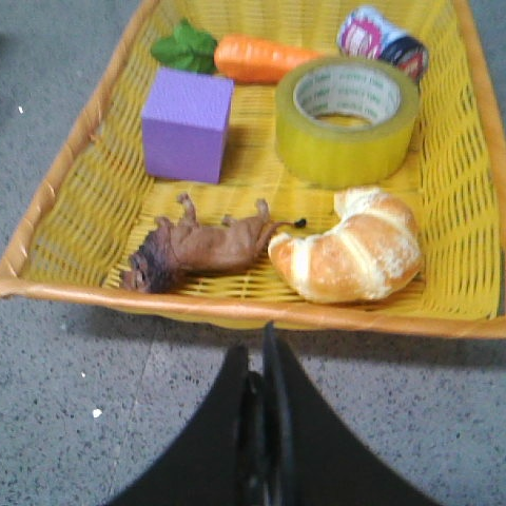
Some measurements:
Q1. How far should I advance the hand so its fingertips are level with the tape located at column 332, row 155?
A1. The tape located at column 332, row 155: 28.1 cm.

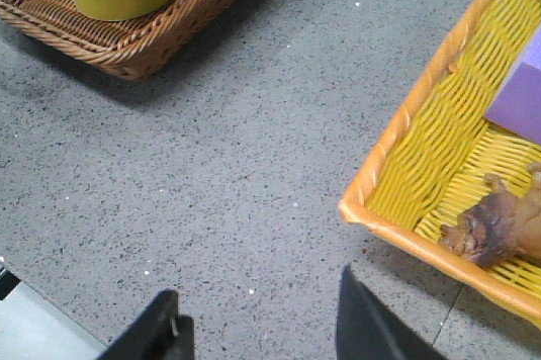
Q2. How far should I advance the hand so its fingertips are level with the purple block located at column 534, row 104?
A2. The purple block located at column 534, row 104: 23.1 cm.

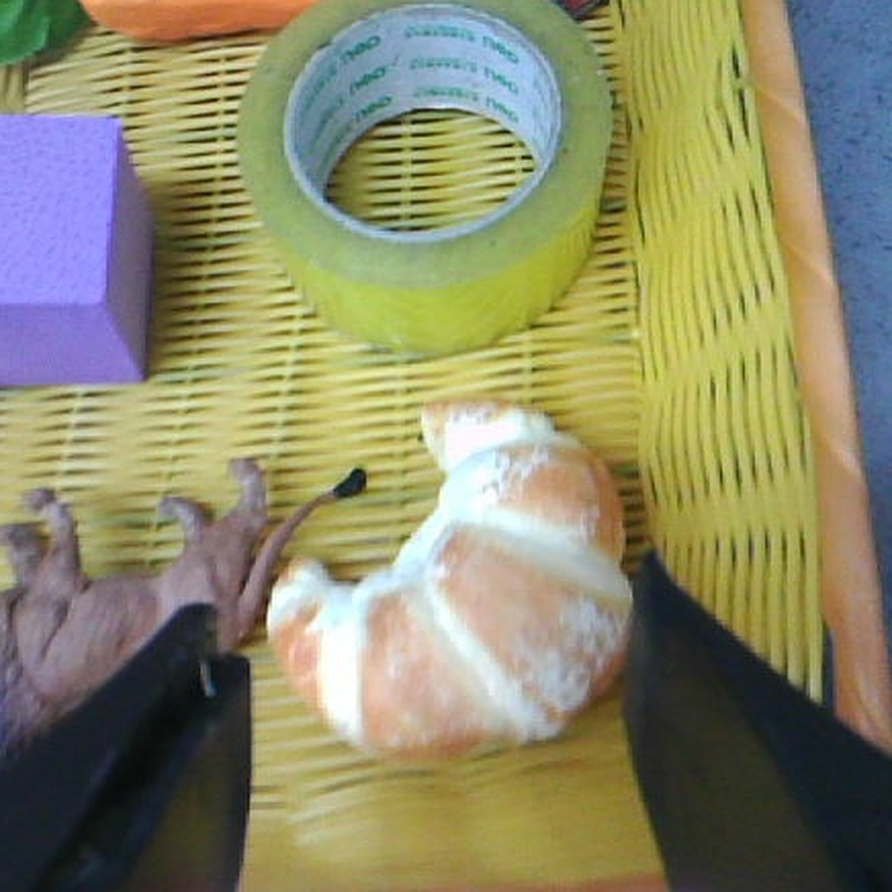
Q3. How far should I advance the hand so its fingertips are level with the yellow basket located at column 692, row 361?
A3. The yellow basket located at column 692, row 361: 17.7 cm.

